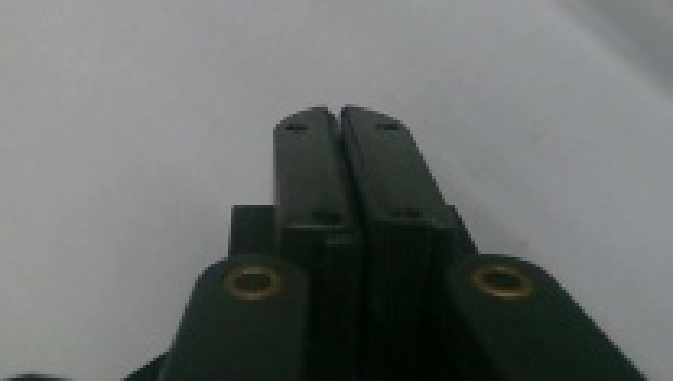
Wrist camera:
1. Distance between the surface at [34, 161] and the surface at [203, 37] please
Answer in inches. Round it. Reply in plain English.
distance from the surface at [34, 161] to the surface at [203, 37] is roughly 2in
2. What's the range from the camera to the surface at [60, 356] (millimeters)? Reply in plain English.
In this image, the depth of the surface at [60, 356] is roughly 135mm.
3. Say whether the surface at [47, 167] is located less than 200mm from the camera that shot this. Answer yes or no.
yes
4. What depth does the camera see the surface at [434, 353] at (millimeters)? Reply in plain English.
From the lens, the surface at [434, 353] is about 78mm away.
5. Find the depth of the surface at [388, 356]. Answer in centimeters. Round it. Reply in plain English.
Looking through the camera, the surface at [388, 356] is about 8cm away.
